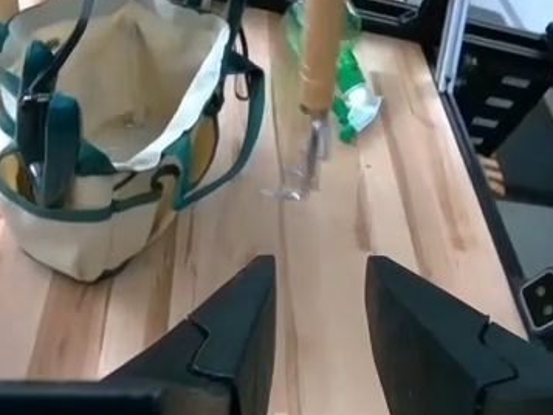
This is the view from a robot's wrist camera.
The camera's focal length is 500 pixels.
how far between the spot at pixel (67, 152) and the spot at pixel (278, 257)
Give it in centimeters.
22.2
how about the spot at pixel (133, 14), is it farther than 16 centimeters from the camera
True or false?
True
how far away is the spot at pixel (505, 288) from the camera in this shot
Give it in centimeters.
47.8
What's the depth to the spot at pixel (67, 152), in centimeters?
25.1
